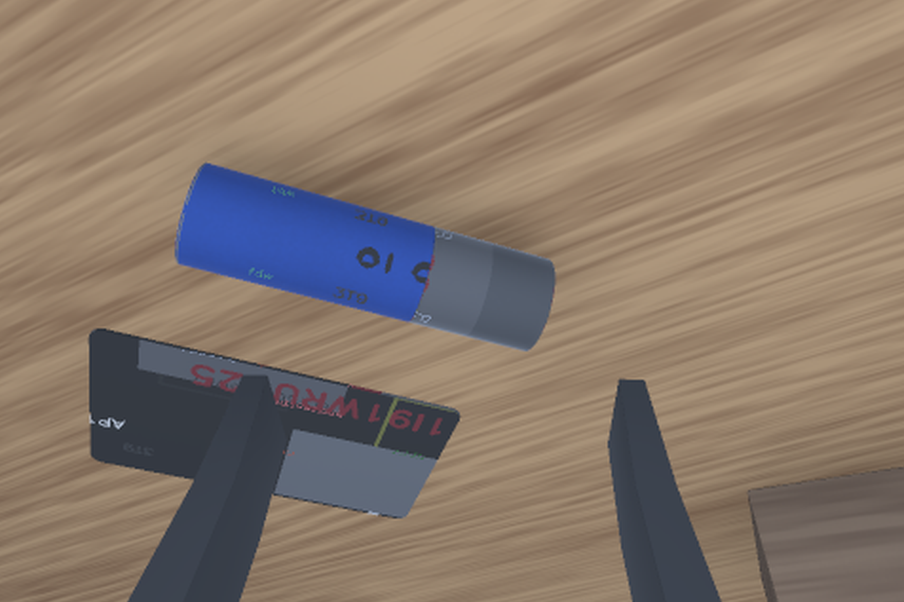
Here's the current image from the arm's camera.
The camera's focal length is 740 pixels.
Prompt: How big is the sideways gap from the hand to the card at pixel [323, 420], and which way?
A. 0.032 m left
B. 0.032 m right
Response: A

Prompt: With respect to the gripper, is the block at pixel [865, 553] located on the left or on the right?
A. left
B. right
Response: B

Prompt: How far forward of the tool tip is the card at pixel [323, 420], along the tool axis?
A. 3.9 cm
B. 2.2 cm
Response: B

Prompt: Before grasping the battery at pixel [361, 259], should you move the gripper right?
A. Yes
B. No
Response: B

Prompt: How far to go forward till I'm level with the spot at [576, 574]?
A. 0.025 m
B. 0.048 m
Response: A

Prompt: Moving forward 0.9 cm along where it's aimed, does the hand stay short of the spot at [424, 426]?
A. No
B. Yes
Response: B

